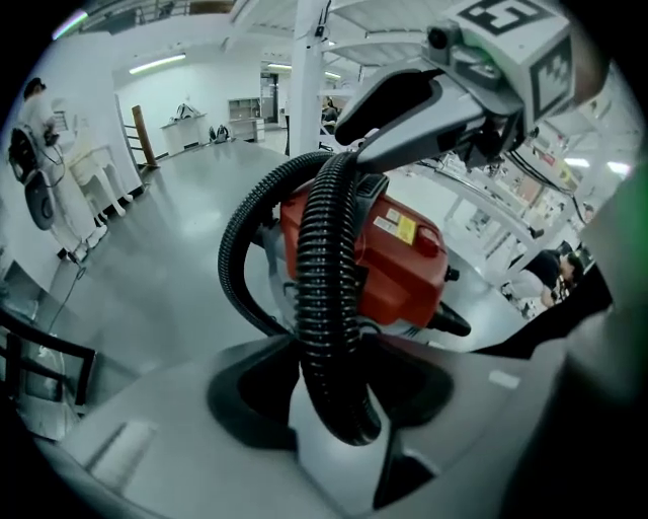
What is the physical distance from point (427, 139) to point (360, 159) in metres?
0.050

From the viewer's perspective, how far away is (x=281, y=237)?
0.210m

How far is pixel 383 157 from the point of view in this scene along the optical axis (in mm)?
93

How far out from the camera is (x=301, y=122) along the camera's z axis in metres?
1.178

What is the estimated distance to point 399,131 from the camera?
0.266ft

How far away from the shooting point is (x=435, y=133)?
71 mm

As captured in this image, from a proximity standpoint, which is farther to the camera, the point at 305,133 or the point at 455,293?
the point at 305,133

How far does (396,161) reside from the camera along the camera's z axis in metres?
0.095

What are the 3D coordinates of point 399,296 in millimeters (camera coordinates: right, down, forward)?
(82, 43, 167)

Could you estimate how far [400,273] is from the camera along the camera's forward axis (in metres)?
0.162

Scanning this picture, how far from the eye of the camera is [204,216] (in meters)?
0.843

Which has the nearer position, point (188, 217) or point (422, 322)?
point (422, 322)

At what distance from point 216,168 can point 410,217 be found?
2156 millimetres

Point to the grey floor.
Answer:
(152, 243)

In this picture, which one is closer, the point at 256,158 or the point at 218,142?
the point at 256,158

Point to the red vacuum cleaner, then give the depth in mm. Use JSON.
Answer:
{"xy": [390, 265], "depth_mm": 163}

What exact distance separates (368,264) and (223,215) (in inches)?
41.35

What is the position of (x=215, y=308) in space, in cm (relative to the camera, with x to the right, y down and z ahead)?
(-44.3, 19.1, 50.2)

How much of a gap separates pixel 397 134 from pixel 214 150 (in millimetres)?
3602
